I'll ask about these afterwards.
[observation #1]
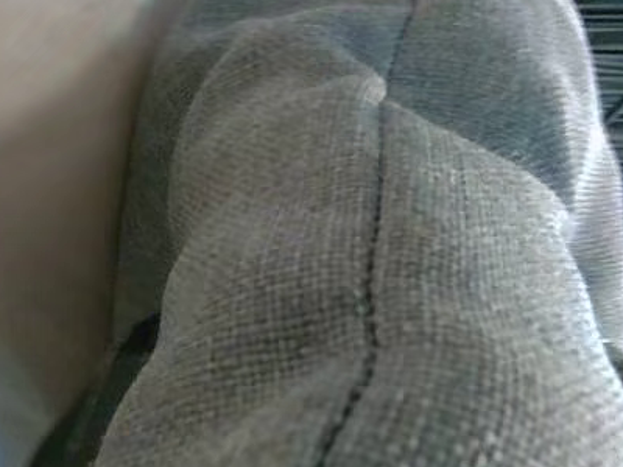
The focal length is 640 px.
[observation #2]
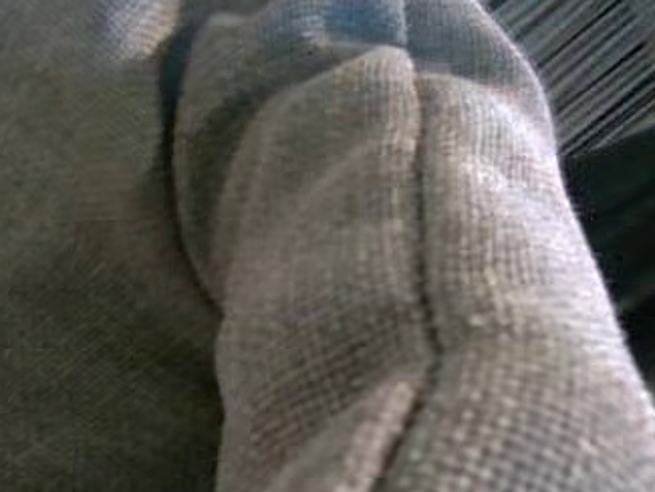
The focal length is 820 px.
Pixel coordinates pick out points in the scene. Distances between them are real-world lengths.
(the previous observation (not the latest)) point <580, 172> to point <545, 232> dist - 1 in
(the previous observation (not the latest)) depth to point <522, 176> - 3 in
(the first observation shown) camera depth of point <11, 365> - 4 in
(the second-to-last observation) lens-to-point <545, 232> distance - 3 in
